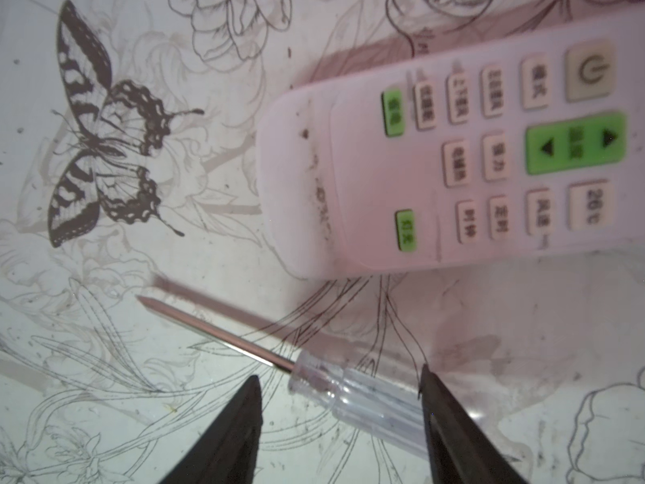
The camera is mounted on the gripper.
Is a small rightward camera yaw a good way to centre the white remote control near x=555, y=140?
A) no
B) yes
Answer:
B
Which of the white remote control near x=555, y=140 or the screwdriver near x=364, y=400 survives longer if the picture is cropped downward from its top?
A) the screwdriver
B) the white remote control
Answer:
A
Which half of the frame is the better place to drop a tool that must not touch the white remote control near x=555, y=140, left or right?
A) right
B) left
Answer:
B
Printing this photo line by line beginning at the top, would the white remote control near x=555, y=140 start printing later than the screwdriver near x=364, y=400?
A) yes
B) no
Answer:
B
